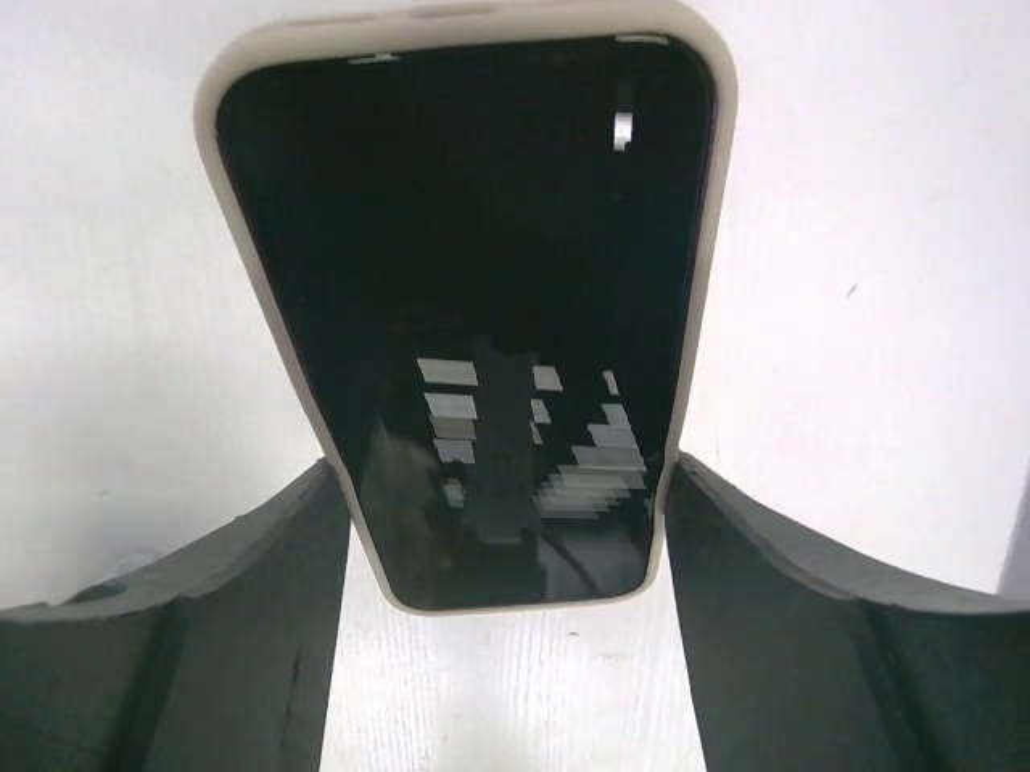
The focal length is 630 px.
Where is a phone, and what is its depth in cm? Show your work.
Pixel: (467, 290)
Edges: (263, 307), (704, 307)
Apparent size = 704 − 263 = 441 px
True size ≈ 7.7 cm
Depth = focal length × true size / apparent size = 630 × 7.7 / 441 = 11.0 cm
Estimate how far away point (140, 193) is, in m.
0.224
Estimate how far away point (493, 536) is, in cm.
15.4
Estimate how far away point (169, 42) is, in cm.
21.2
